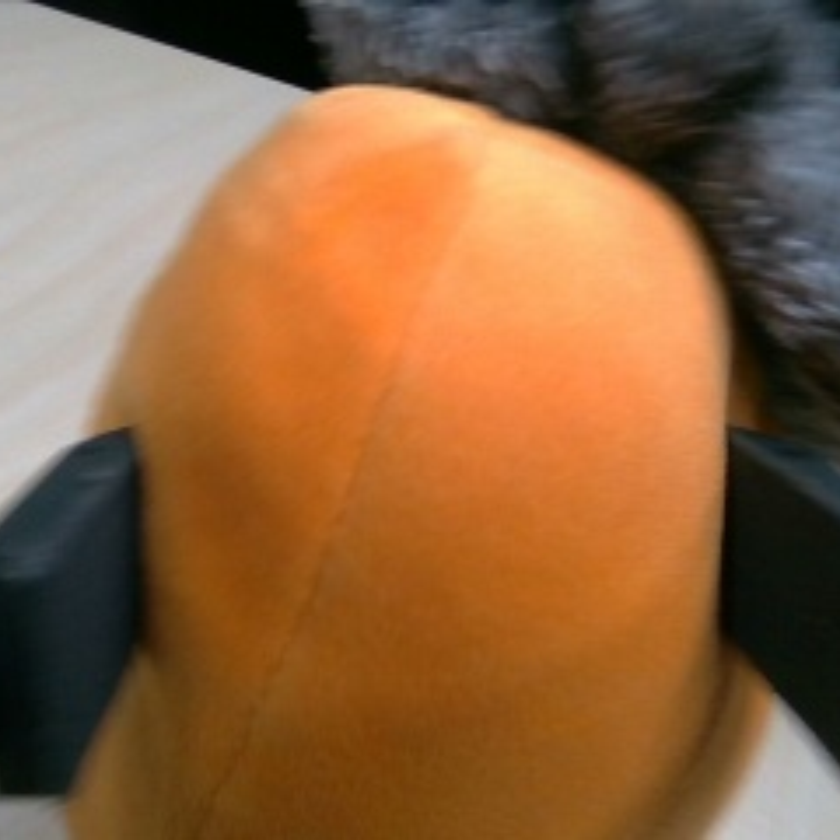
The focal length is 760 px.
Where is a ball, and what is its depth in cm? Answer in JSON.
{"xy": [442, 474], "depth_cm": 7.4}
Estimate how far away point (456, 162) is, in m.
0.081
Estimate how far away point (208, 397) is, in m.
0.083
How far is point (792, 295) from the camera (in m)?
0.095
